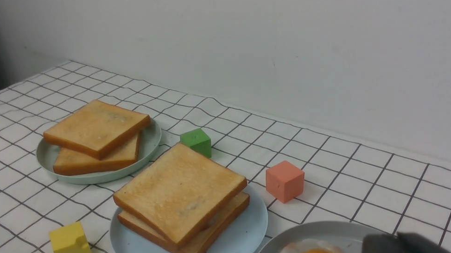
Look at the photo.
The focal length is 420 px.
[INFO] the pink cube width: 2 in
